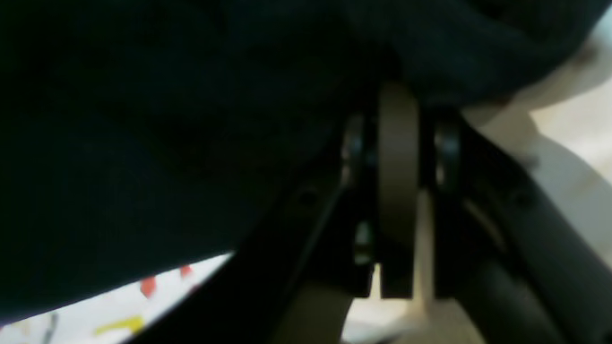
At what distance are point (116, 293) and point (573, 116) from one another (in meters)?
0.154

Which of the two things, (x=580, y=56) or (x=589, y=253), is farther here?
(x=580, y=56)

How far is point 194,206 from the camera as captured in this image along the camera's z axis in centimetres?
15.4

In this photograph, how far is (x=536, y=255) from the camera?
65 mm

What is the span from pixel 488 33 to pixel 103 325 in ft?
0.532

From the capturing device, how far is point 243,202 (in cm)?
14.5

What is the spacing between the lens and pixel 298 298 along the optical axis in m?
0.069

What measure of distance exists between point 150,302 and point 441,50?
4.98 inches

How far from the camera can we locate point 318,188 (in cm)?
9.0

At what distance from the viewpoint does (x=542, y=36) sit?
0.291 ft

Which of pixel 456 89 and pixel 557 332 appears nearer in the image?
pixel 557 332

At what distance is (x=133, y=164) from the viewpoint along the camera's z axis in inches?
6.43

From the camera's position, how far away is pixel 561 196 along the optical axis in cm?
10.5

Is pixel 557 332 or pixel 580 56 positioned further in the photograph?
pixel 580 56

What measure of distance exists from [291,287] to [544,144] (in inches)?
2.72

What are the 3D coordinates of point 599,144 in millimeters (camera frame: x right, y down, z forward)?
(64, -6, 98)

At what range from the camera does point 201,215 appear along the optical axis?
153 mm

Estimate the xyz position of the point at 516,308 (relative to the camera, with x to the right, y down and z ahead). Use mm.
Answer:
(30, 20, 67)

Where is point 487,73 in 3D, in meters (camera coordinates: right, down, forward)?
(0.037, -0.020, 0.095)

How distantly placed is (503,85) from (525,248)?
1.64 inches
